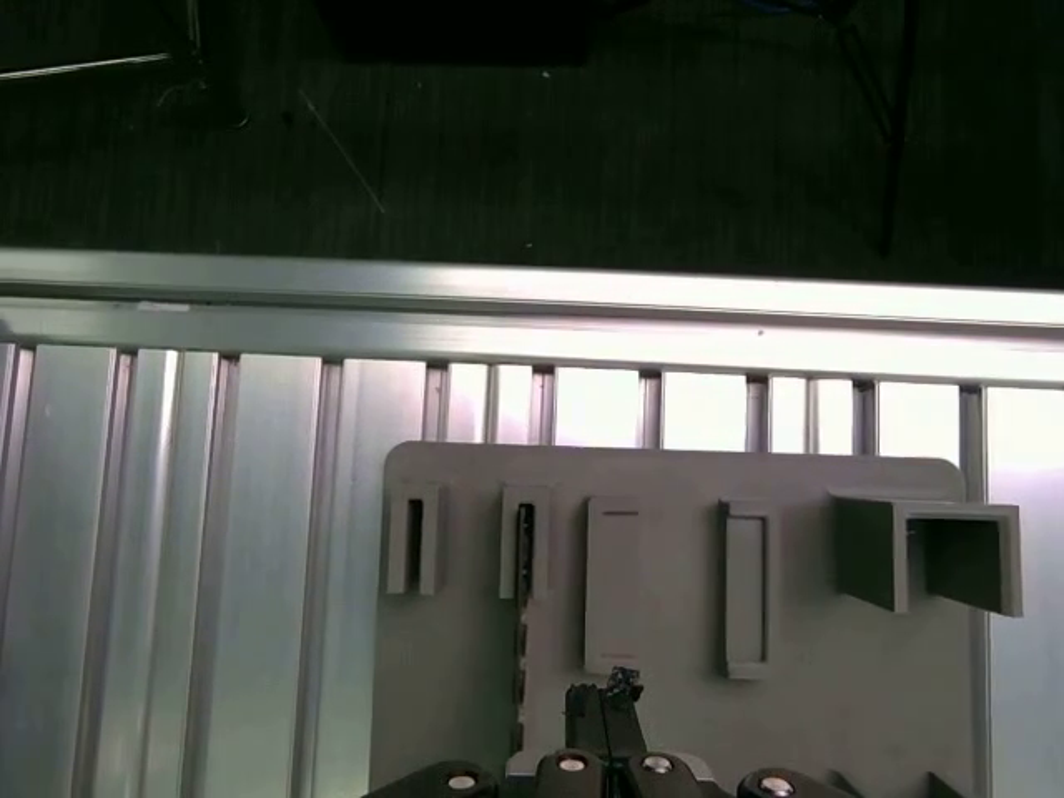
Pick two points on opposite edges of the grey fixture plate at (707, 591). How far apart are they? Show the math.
Actual size ≈ 21.8 cm
Opposite edges: (378, 613), (984, 627)
Size in pixels = √((984 − 378)² + (627 − 613)²) = 606 px
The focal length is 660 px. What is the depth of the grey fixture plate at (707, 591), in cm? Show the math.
Distance = focal length × actual size / size in pixels = 660 × 21.8 / 606 = 23.7 cm
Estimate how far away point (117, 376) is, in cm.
24.4
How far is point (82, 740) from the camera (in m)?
0.233
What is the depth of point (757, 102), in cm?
108.6
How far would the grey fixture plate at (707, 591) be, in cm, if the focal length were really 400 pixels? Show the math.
Distance = focal length × actual size / size in pixels = 400 × 21.8 / 606 = 14.4 cm
